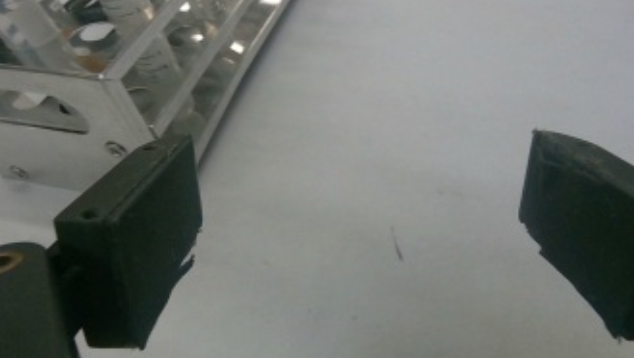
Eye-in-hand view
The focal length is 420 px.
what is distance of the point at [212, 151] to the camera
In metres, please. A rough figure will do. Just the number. 0.21
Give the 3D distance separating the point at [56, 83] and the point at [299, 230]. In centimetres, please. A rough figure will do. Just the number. 10
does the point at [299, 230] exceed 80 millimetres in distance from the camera yep
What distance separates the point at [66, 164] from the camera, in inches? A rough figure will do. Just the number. 7
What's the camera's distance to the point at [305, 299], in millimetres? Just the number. 155
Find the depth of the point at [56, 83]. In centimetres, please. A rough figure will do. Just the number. 14
